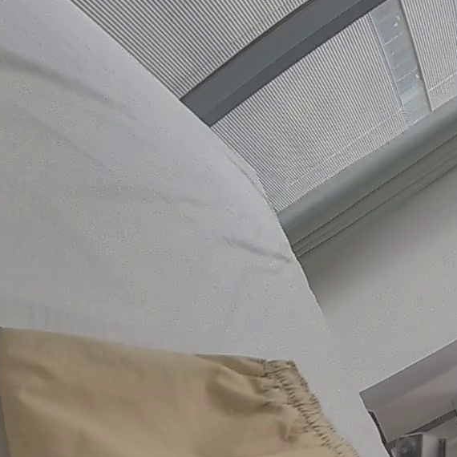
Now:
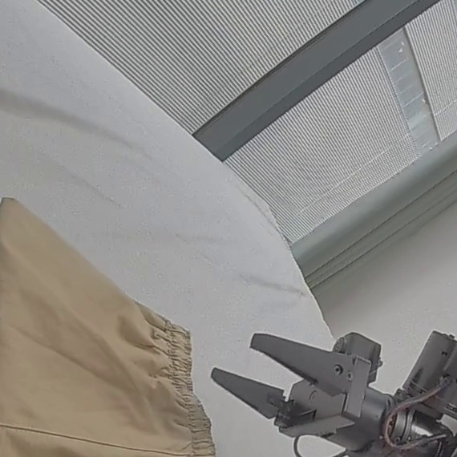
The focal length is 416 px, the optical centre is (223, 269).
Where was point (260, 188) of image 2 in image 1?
[248, 155]
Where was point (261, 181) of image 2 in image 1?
[249, 149]
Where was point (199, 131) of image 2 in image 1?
[186, 96]
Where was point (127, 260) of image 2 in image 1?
[104, 217]
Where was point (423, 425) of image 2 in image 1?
moved
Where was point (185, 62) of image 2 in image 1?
[173, 25]
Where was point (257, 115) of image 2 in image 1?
[246, 81]
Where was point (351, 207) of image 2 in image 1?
[340, 178]
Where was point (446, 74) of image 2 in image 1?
[440, 46]
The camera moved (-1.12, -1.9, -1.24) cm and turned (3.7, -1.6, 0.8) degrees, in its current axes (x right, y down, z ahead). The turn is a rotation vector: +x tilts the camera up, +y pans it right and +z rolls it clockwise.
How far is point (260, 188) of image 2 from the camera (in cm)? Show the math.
Same point in image 1: (248, 155)
Lens distortion: small
Without the rotation = (248, 155) rotated by (-3.7, 1.6, -0.8) degrees = (258, 183)
Disparity in y = 183 − 188 = -5 px, too small to triangulate
Depth ≈ 173.0 cm
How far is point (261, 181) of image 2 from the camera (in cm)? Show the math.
Same point in image 1: (249, 149)
Lens distortion: small
Without the rotation = (249, 149) rotated by (-3.7, 1.6, -0.8) degrees = (259, 177)
Disparity in y = 177 − 181 = -4 px, too small to triangulate
Depth ≈ 170.4 cm
